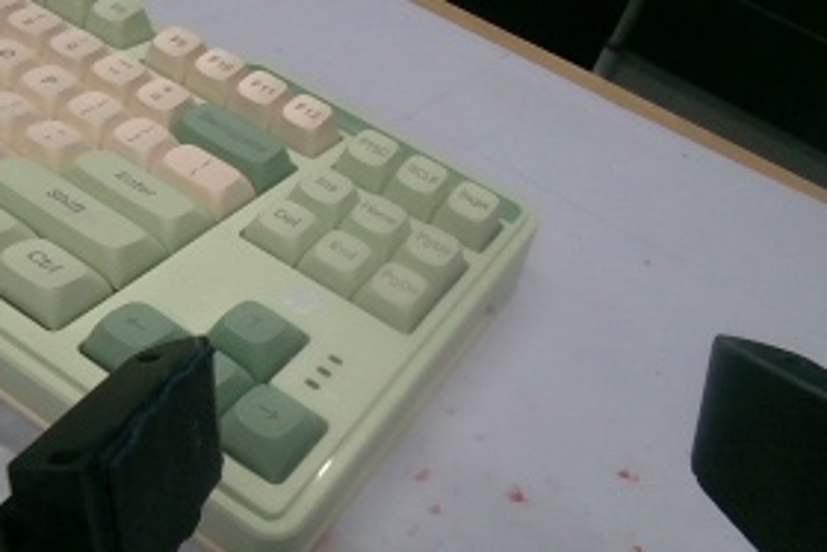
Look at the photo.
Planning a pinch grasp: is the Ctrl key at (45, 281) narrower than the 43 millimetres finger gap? Yes.
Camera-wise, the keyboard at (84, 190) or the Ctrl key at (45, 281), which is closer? The Ctrl key.
